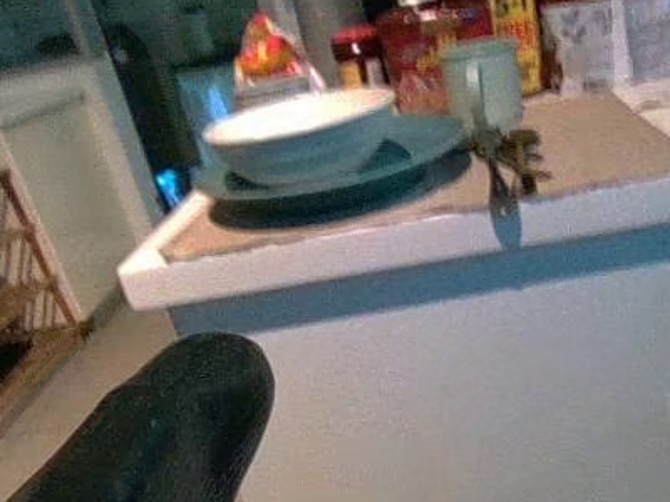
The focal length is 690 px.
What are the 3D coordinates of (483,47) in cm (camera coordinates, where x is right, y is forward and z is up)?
(15.1, 69.4, 20.6)

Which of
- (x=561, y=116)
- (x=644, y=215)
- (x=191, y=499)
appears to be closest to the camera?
(x=191, y=499)

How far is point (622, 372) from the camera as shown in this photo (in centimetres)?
51.3

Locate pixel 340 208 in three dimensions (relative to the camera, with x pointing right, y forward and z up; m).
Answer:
(0.005, 0.521, 0.031)

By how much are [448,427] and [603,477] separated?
0.148 meters

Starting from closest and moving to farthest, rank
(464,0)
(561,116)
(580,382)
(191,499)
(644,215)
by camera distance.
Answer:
(191,499), (644,215), (580,382), (561,116), (464,0)

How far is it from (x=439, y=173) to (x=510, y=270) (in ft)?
0.366

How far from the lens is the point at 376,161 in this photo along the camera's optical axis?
0.579 meters

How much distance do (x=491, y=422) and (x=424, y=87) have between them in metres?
0.404

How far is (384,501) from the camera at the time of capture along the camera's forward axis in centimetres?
58.6

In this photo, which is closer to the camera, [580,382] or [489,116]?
[580,382]

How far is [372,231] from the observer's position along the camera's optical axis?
47.3 centimetres

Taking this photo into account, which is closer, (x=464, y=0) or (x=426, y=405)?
(x=426, y=405)

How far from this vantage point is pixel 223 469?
0.286ft

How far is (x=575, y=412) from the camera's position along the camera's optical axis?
53.1 centimetres

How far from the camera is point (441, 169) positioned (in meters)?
0.558

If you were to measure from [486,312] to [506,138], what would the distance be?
0.171m

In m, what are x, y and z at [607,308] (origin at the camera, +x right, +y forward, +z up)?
(0.204, 0.491, -0.043)

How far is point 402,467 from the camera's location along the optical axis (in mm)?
569

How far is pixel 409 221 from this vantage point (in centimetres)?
47.0

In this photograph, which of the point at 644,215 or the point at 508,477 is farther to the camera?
the point at 508,477

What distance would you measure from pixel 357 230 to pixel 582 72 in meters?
0.407

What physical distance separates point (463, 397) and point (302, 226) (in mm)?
186
